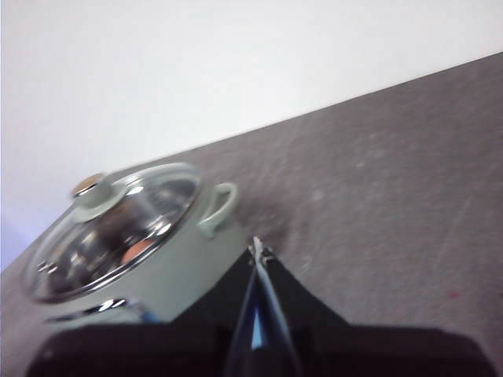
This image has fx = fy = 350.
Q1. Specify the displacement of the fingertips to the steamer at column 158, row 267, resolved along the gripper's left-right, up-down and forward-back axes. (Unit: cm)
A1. 9.4 cm left, 12.1 cm down, 17.2 cm forward.

